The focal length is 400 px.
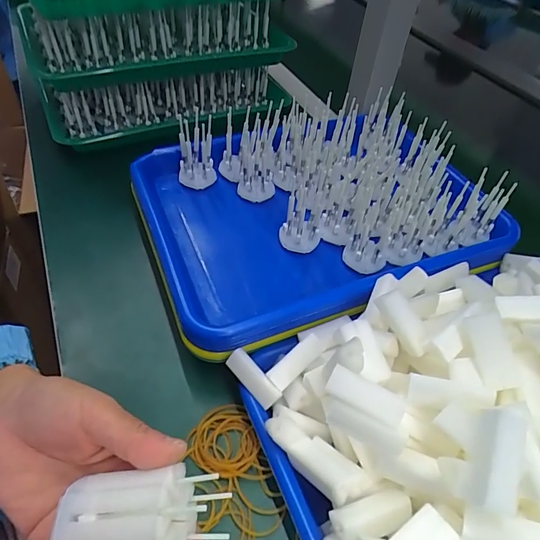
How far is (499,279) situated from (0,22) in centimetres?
118.0

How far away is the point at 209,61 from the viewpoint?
511 mm

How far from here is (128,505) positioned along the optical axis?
178 mm

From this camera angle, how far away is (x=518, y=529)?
0.633ft

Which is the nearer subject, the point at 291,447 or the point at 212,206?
the point at 291,447

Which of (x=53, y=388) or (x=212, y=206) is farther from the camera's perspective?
(x=212, y=206)

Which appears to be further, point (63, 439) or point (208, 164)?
point (208, 164)

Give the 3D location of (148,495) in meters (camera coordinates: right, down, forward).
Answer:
(-0.053, 0.099, 0.178)

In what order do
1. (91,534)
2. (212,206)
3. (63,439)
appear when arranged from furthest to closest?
(212,206), (63,439), (91,534)

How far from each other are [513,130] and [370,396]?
1.061 metres

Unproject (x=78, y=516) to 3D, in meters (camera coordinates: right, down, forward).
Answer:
(-0.086, 0.111, 0.182)

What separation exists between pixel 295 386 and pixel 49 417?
0.154 metres

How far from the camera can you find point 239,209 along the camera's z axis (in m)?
0.421

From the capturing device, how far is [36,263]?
2.411 feet

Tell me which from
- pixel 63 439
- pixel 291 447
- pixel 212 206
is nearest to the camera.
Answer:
pixel 63 439

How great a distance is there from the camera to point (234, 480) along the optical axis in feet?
0.910

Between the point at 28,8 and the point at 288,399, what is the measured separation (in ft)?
2.128

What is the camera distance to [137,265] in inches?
16.22

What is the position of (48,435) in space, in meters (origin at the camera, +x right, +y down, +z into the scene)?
(-0.116, 0.087, 0.212)

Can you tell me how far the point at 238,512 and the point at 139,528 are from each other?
113mm

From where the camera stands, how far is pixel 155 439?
19.7cm

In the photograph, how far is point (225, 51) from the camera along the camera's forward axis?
0.542 meters

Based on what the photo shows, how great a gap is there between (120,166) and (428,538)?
1.656ft
